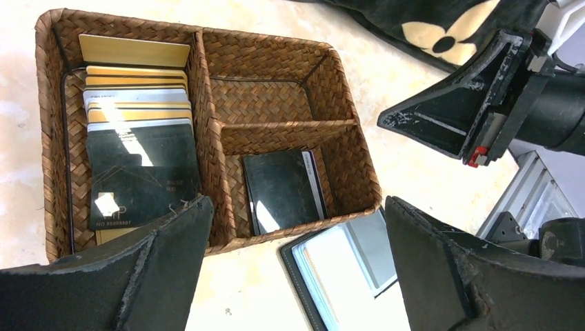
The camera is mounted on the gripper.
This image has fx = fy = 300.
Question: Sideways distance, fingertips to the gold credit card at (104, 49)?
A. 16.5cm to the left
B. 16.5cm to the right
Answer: A

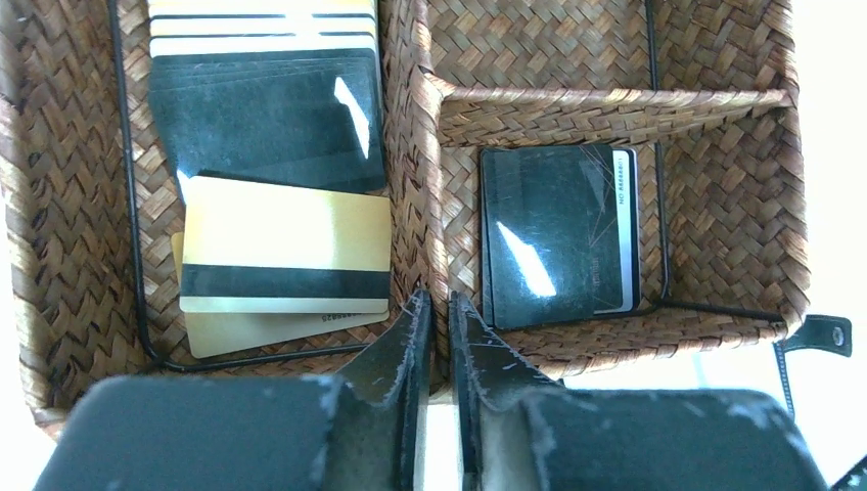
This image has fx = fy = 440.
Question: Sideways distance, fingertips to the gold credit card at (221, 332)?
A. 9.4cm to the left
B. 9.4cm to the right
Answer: A

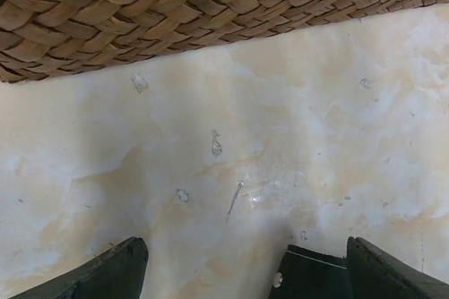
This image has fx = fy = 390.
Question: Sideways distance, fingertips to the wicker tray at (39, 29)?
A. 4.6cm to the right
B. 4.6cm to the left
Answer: B

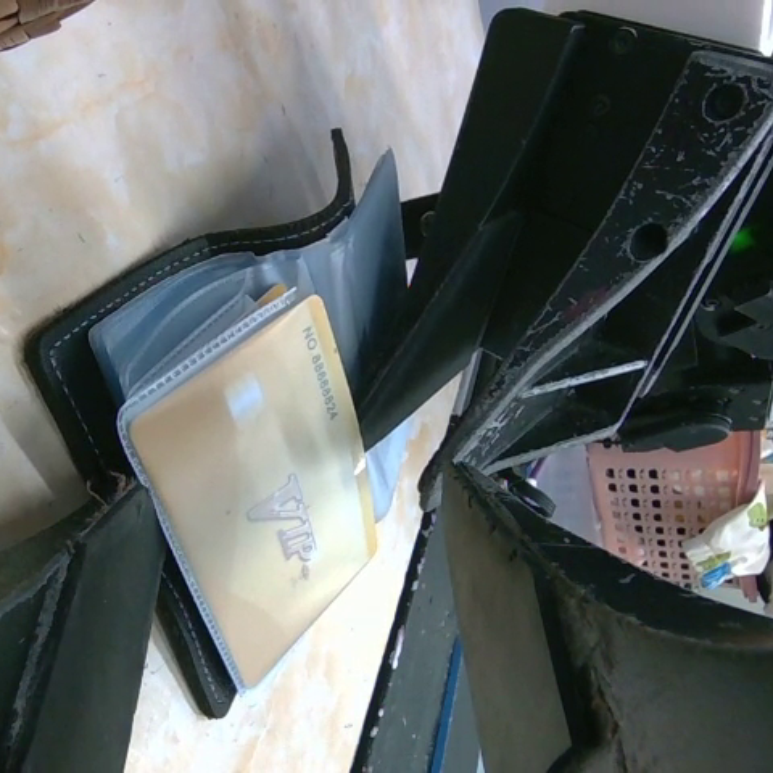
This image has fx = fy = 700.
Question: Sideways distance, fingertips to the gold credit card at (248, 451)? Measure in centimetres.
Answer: 1.1cm to the left

